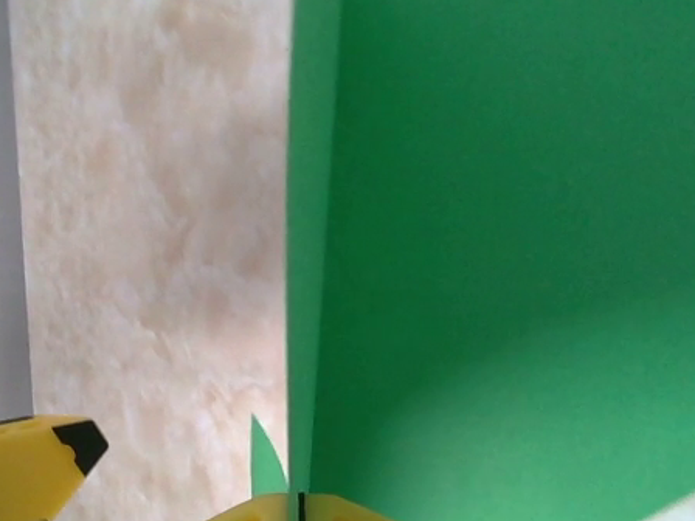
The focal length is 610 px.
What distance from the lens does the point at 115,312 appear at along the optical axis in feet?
1.473

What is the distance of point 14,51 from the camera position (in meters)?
0.622

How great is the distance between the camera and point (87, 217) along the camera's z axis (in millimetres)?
483

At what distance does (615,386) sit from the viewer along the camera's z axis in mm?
167

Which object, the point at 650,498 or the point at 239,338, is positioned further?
the point at 239,338

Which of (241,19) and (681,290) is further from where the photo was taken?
(241,19)

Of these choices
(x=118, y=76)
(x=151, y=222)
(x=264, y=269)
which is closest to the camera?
(x=264, y=269)

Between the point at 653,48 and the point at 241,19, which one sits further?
the point at 241,19

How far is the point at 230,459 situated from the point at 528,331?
22.9 cm

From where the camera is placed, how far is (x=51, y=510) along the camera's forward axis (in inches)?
8.88

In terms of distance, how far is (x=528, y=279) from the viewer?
16.3 cm

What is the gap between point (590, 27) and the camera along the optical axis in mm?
163

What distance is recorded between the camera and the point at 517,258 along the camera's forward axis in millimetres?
163

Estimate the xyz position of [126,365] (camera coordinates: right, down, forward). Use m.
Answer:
(-0.164, 0.078, 0.437)

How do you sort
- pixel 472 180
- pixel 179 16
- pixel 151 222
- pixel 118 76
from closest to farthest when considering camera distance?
pixel 472 180, pixel 179 16, pixel 151 222, pixel 118 76

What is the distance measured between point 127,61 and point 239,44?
5.55 inches

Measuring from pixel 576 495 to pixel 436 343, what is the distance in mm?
63

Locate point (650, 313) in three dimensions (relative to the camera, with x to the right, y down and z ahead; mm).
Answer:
(78, 14, 164)

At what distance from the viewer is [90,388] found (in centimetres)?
48.9

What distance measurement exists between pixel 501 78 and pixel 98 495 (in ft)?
1.558

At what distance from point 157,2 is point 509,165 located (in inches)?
12.39

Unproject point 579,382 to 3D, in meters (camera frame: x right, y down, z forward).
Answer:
(0.062, 0.033, 0.166)

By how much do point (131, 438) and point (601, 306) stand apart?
1.217 feet
